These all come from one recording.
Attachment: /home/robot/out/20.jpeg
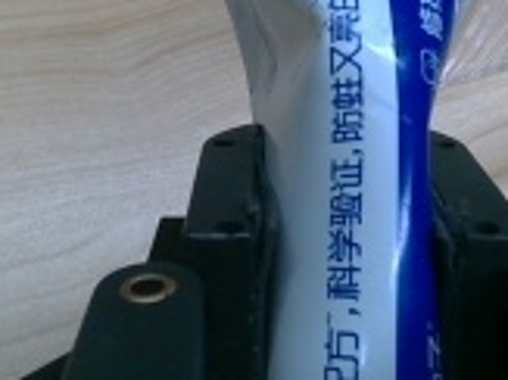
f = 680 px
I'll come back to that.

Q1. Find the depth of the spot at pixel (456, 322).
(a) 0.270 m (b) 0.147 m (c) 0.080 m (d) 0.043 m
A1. (c)

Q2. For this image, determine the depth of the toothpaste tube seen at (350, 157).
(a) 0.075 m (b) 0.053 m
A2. (a)

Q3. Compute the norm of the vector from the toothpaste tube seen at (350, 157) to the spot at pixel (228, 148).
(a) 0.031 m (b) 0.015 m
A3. (a)

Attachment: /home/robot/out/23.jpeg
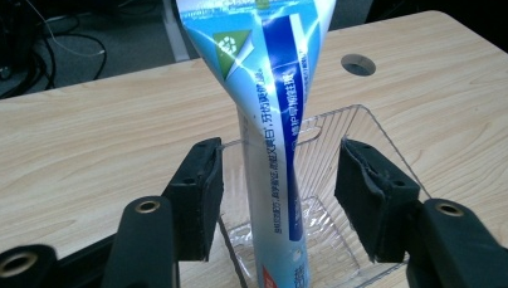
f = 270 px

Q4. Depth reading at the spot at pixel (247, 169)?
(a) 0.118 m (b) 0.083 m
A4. (a)

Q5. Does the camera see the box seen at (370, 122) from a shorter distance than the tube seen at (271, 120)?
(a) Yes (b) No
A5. (b)

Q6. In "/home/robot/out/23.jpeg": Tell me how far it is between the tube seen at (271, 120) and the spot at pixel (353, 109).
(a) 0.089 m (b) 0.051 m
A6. (a)

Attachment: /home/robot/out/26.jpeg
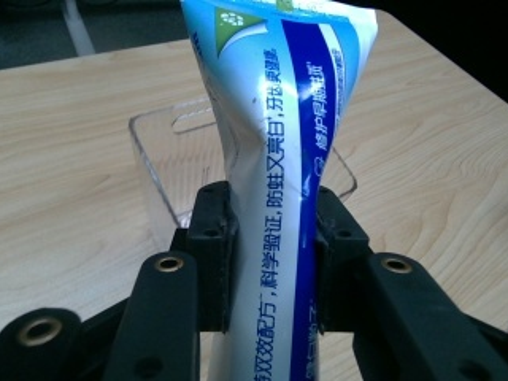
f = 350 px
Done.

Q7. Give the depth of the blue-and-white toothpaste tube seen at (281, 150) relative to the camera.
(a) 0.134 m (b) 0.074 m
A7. (b)

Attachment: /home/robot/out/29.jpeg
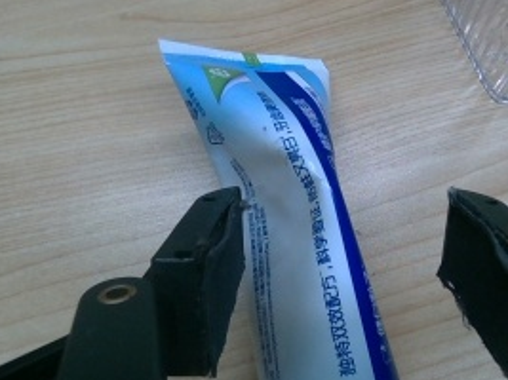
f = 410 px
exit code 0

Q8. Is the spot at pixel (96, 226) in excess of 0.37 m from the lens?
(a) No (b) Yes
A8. (a)

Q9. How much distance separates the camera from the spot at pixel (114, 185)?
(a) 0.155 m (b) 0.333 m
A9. (a)

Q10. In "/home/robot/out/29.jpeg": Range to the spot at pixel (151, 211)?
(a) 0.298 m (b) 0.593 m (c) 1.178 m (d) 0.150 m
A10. (d)

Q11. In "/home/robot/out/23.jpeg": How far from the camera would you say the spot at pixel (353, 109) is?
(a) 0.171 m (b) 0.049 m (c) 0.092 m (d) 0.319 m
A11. (a)

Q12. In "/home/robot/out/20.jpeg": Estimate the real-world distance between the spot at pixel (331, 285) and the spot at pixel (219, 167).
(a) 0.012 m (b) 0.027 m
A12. (b)

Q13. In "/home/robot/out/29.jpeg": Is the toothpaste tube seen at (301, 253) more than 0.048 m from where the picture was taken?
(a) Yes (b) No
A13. (a)

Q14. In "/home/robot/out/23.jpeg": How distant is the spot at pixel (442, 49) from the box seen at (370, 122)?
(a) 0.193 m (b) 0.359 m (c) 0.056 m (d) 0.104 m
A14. (b)

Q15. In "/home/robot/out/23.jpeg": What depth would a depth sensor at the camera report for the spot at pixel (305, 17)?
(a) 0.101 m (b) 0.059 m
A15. (a)

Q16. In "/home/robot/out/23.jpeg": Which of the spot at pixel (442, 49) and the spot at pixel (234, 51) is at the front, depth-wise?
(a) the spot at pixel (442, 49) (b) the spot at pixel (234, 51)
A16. (b)

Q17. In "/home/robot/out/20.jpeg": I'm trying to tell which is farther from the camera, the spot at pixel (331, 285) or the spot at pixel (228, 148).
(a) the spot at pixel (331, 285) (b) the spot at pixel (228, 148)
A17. (b)

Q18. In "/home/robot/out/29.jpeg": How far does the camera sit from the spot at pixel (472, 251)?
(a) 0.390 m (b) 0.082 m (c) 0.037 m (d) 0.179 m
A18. (b)

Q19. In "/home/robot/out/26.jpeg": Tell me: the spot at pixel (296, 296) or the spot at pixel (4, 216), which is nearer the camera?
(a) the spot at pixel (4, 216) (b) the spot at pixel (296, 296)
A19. (b)

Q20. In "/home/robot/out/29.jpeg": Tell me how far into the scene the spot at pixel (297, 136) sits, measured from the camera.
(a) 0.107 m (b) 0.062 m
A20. (a)

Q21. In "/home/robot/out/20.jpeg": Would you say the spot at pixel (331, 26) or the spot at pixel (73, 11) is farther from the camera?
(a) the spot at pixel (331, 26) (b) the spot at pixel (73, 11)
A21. (b)

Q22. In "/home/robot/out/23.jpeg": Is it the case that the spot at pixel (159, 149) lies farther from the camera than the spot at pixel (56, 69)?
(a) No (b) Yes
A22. (a)

